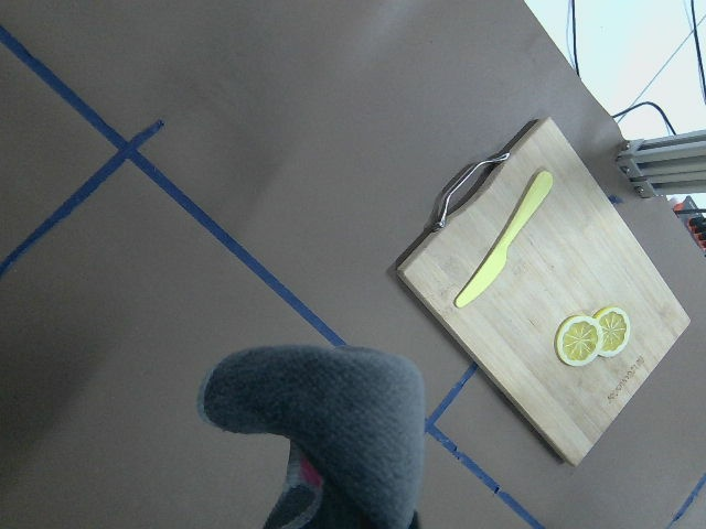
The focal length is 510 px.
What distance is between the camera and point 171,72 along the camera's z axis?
0.44 meters

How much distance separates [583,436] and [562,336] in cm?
12.9

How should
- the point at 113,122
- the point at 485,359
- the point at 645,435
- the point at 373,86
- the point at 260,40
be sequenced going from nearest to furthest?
the point at 113,122
the point at 260,40
the point at 373,86
the point at 485,359
the point at 645,435

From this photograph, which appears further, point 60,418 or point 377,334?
point 377,334

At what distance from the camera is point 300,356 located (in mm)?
160

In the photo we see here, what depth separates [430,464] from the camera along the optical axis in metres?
0.56

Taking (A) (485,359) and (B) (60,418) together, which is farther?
(A) (485,359)

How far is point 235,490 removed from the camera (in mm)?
489

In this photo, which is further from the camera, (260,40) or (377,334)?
(377,334)

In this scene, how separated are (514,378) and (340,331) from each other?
20.7cm

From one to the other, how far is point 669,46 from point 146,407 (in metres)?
0.84

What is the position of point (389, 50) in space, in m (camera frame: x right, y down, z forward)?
(0.036, -0.214, 0.504)

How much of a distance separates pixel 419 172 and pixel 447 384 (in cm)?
22.8

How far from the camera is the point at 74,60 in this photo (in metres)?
0.42

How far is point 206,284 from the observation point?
0.47 metres

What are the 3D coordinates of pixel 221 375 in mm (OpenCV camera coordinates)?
(-45, 37, 174)

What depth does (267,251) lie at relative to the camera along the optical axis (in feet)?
1.58

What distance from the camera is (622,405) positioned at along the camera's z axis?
2.032 feet

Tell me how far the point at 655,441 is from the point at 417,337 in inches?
14.85

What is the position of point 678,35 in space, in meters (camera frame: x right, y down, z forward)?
(0.483, -0.344, 0.756)

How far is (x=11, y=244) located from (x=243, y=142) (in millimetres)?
207

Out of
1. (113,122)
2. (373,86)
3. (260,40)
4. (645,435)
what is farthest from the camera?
(645,435)

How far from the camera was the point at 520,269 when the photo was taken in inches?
21.85
